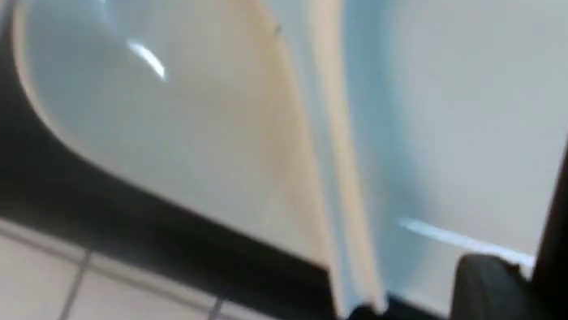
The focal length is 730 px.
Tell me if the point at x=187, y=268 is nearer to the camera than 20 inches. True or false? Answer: True
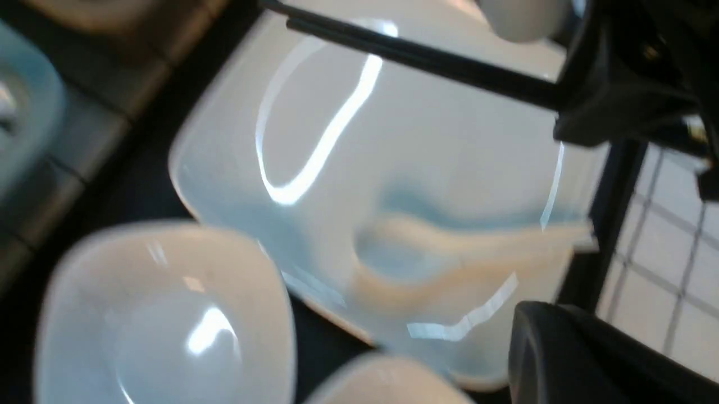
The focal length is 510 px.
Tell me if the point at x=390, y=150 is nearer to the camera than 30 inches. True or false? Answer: True
